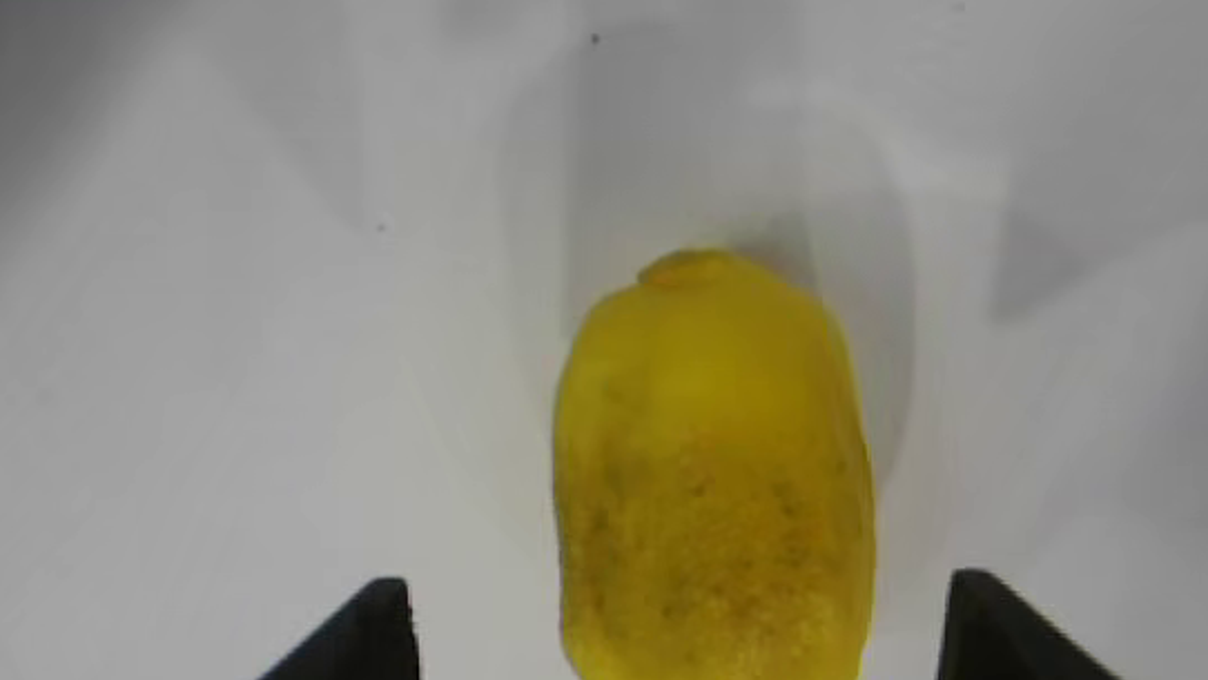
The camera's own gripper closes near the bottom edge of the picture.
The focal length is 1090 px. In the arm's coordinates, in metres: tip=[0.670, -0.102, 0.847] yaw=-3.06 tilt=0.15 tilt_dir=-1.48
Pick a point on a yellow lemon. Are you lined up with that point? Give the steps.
Yellow lemon: pixel (714, 507)
Where the gripper would land: (673, 624)
Error right in the picture: about 0.005 m
Error up in the picture: about 0.014 m
Picture right, in the arm's axes = (cos(yaw), sin(yaw)) = (cos(-3.06), sin(-3.06)) = (-0.997, -0.082)
Picture up, in the arm's axes = (-sin(yaw), cos(yaw)) = (0.082, -0.997)
Move = error right * picture right + error up * picture up = 0.005 * (-0.997, -0.082) + 0.014 * (0.082, -0.997) = (-0.004, -0.014) m
Target = tip + move = (0.670, -0.102) + (-0.004, -0.014) = (0.666, -0.116) m
Distance to move = sqrt((-0.004)^2 + (-0.014)^2) = 0.015 m
Lined up (within 0.02 m)? 0.015 < 0.02, so yes
